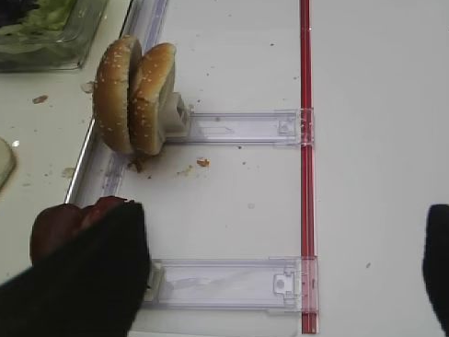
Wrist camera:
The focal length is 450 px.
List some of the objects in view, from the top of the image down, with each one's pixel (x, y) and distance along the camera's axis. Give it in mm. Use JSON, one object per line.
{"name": "bread slice", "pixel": [153, 81], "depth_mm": 334}
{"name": "sesame burger bun", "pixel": [111, 85], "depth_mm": 320}
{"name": "clear plastic holder", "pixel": [279, 128], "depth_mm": 408}
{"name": "dark red tomato", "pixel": [53, 226], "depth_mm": 289}
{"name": "clear plastic holder", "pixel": [288, 284], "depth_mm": 325}

